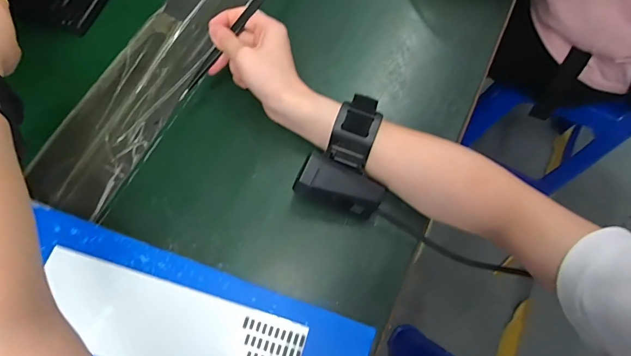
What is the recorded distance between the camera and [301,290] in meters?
0.303

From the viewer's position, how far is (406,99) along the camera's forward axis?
1.217 feet

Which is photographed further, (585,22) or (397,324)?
(397,324)

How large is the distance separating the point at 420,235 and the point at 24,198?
0.919 ft

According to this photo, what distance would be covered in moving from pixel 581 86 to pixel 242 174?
61.5 centimetres

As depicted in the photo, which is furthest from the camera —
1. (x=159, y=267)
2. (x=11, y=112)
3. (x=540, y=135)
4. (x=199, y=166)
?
(x=540, y=135)

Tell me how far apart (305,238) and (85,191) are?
7.72 inches

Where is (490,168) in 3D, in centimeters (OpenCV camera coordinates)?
(14.2, -0.8, 29.7)

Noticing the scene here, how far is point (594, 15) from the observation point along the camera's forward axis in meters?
0.526

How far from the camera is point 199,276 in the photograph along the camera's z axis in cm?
30.0

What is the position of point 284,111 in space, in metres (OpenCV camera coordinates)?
(-0.026, -0.057, 0.311)

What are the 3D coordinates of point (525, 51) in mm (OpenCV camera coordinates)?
(370, -223, 647)

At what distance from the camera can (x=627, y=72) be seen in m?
0.577

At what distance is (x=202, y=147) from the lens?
343 millimetres

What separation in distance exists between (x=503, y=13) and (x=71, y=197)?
0.471 m

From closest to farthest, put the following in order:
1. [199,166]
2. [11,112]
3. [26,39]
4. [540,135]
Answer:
[11,112]
[199,166]
[26,39]
[540,135]

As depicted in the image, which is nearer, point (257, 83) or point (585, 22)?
point (257, 83)

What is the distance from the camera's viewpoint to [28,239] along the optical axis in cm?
20.2

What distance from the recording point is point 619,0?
495mm

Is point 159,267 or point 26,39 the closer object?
point 159,267

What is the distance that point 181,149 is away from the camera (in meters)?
0.342

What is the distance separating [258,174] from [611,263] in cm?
26.8

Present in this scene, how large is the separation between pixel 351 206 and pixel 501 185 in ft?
0.392
